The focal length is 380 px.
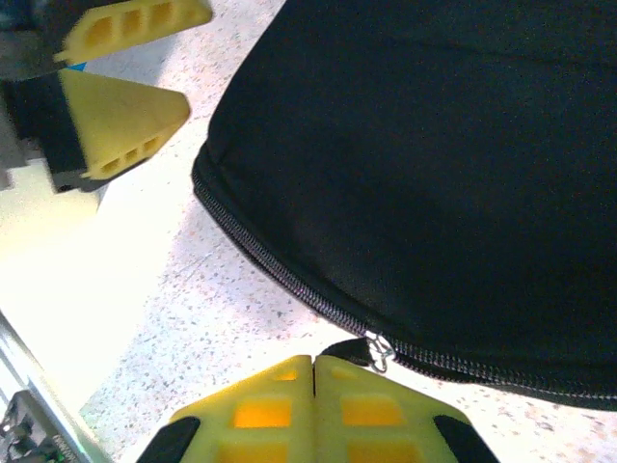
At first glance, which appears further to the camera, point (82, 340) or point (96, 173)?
point (82, 340)

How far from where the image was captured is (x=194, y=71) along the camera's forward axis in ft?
1.162

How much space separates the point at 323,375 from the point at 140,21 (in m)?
0.124

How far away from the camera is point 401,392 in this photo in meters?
0.071

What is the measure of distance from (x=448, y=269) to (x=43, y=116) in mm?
196

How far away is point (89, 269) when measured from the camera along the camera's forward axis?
0.379 meters

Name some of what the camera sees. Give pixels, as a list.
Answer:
- metal slider [379,352]

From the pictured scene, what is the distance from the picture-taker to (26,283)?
431 mm

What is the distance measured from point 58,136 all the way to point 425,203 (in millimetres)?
173

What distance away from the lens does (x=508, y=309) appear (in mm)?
152

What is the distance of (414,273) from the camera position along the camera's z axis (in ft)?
0.555

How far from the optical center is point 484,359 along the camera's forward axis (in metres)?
0.143

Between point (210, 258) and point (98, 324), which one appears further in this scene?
point (98, 324)

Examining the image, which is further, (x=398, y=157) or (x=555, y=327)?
(x=398, y=157)

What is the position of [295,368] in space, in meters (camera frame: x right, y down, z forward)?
(-0.003, 0.029, 0.082)

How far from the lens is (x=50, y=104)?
0.572 ft

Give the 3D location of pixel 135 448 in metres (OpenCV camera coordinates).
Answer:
(-0.146, 0.178, 0.312)

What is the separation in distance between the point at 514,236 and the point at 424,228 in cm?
3.8
